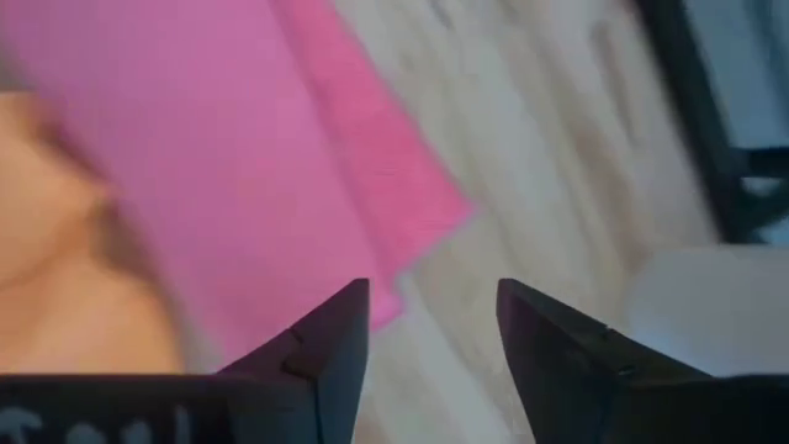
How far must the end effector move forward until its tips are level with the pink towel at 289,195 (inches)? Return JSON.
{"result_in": 5.7}
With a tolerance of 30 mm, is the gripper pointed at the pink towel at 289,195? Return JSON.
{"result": false}
